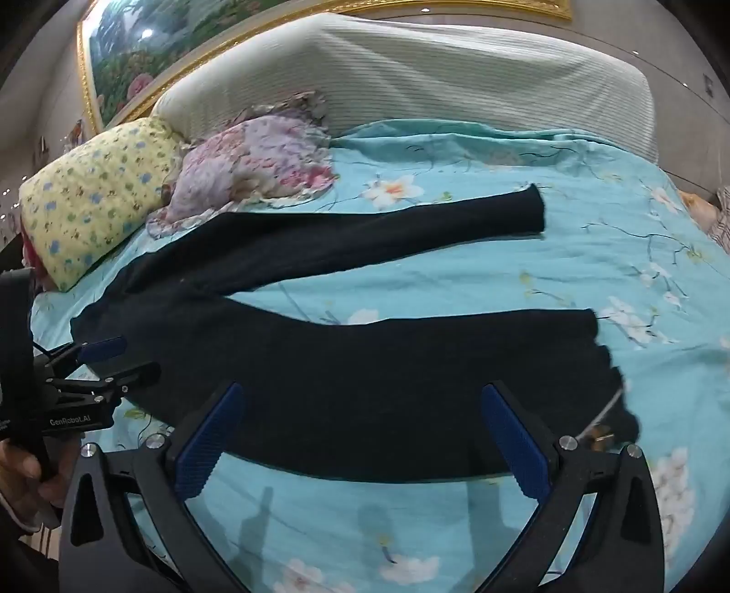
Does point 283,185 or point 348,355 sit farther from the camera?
Point 283,185.
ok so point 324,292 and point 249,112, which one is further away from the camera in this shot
Point 249,112.
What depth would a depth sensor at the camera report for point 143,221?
49.2 centimetres.
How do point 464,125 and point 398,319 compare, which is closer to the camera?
Point 398,319.
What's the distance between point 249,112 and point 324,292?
50.7 centimetres.
